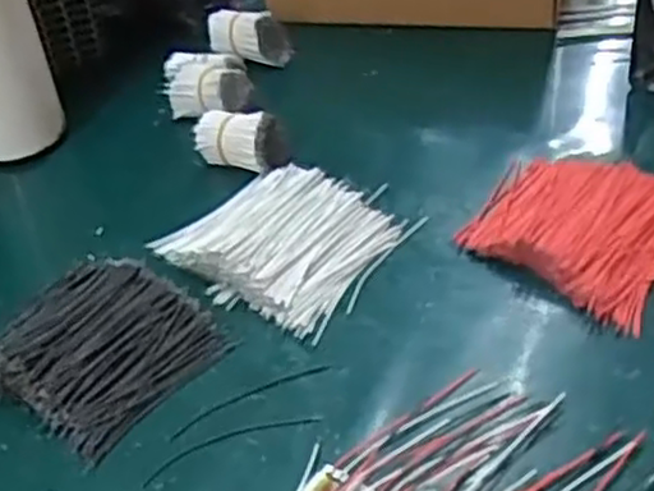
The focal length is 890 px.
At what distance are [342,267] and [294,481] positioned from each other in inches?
4.93

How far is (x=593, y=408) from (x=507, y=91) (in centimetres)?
25.4

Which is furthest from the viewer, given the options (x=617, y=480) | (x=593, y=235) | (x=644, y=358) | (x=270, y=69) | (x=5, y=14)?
(x=270, y=69)

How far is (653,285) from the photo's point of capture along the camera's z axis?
42.9 centimetres

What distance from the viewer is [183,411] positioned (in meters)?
0.399

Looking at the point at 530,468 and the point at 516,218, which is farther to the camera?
the point at 516,218

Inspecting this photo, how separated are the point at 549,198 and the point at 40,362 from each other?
269 mm

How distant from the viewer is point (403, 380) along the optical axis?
1.326 feet

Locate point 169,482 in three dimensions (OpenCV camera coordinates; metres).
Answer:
(-0.067, 0.100, 0.373)

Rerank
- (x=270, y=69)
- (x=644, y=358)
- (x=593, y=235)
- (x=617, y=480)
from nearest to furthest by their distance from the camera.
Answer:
1. (x=617, y=480)
2. (x=644, y=358)
3. (x=593, y=235)
4. (x=270, y=69)

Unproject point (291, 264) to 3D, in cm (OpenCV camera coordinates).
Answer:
(-1.8, 0.9, 45.0)

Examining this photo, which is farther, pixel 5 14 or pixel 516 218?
pixel 5 14

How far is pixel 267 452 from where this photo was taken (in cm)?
38.0

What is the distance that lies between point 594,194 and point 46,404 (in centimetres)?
29.1

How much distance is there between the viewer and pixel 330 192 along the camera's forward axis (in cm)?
48.4

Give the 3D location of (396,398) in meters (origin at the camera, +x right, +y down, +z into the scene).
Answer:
(0.031, 0.068, 0.397)

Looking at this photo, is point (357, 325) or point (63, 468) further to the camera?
point (357, 325)

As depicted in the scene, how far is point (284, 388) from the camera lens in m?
0.405

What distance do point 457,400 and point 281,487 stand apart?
0.282 feet

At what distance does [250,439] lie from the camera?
387 mm

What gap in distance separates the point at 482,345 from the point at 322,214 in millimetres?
114

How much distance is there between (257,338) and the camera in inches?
16.92

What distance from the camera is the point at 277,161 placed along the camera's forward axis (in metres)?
0.522
